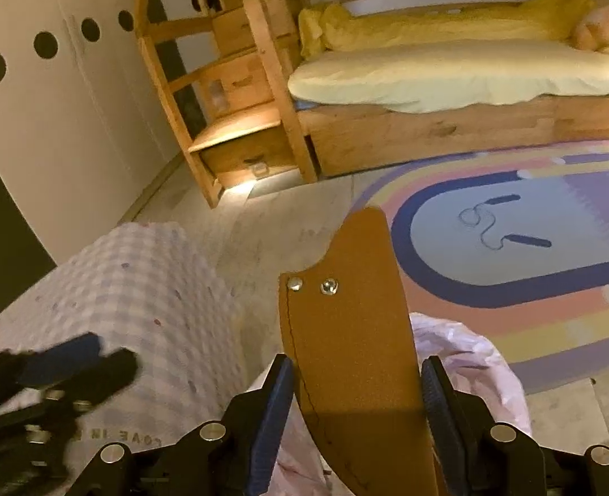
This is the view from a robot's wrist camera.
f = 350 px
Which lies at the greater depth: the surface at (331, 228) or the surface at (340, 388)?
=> the surface at (331, 228)
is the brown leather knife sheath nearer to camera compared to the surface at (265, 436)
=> nope
